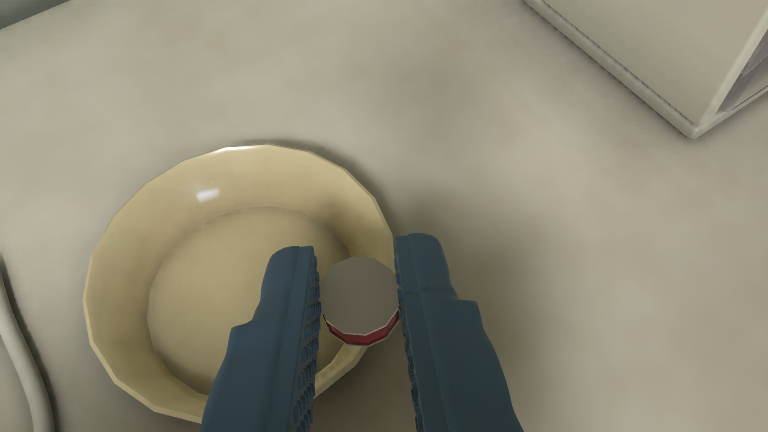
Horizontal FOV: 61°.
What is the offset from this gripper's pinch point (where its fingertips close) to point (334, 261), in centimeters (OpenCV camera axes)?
(-1.1, 0.3, 6.8)

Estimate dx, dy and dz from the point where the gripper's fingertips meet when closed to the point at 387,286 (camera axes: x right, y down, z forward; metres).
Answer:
(0.008, 0.004, -0.005)

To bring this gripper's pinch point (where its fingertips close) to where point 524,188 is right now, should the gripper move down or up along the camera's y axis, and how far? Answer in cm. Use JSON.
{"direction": "up", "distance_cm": 2.4}

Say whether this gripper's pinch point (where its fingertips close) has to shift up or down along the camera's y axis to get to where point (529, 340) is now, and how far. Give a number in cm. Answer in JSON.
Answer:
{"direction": "down", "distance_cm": 2.8}

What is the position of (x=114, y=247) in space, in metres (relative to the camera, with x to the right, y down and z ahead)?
(-0.090, 0.011, 0.219)

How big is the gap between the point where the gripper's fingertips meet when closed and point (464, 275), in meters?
0.077

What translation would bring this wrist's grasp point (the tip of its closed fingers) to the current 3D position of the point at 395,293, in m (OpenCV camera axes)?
(0.010, 0.005, -0.006)

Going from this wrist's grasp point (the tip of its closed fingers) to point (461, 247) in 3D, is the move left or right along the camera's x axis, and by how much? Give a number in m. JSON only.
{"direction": "right", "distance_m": 0.035}

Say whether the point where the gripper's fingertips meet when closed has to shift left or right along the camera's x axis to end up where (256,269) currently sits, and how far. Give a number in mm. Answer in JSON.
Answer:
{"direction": "left", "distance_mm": 39}

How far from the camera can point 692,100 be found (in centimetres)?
25.1

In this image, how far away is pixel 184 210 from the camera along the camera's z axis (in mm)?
239

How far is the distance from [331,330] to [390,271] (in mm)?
22

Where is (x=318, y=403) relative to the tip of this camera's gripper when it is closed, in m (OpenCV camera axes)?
(-0.014, 0.047, 0.045)

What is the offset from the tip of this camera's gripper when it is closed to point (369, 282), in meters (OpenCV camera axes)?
(0.003, 0.003, -0.005)

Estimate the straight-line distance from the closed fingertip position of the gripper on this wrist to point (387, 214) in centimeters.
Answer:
8.3

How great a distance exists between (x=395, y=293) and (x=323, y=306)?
18mm

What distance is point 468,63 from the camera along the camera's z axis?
289 mm

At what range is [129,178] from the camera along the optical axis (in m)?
0.261

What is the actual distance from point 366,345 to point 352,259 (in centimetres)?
2.2

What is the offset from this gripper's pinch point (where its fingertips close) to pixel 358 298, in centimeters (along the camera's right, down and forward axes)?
(0.1, 0.6, -0.7)
